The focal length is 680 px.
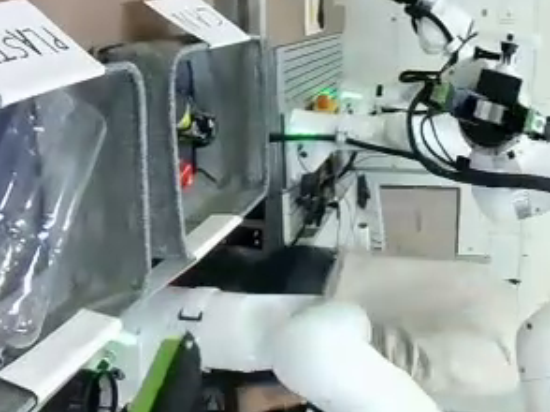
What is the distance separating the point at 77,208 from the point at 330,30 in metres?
2.107

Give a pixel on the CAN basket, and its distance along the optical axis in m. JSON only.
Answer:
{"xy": [229, 120], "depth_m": 0.922}

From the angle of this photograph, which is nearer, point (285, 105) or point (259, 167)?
point (259, 167)

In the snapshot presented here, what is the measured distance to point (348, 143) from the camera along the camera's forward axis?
2.031 metres

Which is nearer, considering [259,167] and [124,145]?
[124,145]

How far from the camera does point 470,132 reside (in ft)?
2.529

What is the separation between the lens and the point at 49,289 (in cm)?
55.9

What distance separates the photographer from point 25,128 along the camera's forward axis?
1.853 feet

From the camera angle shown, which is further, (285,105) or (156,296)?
(285,105)

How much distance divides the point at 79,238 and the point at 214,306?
317 mm

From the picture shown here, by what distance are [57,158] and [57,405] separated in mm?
375

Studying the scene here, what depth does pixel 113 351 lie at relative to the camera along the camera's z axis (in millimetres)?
915

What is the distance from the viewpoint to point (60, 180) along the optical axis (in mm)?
606

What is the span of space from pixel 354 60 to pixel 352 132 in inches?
49.78

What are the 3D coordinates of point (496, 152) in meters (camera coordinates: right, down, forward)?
(0.262, -0.063, 0.773)

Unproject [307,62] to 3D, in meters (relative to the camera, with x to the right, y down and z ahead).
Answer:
(0.105, -0.475, 2.216)

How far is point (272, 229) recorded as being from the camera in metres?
2.083

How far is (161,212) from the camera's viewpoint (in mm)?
669
